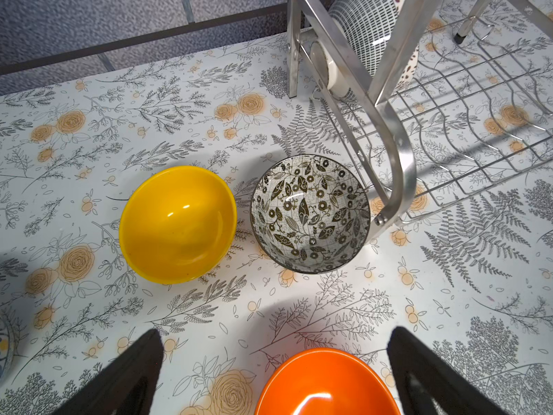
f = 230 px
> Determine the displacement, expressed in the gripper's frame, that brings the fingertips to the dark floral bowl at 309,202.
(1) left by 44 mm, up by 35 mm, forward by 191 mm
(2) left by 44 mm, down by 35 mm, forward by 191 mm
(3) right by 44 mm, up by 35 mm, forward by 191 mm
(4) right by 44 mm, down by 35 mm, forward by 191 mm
(4)
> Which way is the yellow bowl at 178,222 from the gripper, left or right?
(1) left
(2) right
(1)
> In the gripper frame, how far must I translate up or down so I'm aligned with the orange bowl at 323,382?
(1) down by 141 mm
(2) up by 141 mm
(1)
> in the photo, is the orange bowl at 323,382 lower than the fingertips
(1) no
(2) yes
(2)
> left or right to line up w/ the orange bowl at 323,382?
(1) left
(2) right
(2)
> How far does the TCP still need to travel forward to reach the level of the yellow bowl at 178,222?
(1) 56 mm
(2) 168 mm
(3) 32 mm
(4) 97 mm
(2)
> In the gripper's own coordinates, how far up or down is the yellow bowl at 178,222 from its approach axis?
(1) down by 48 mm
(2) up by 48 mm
(1)
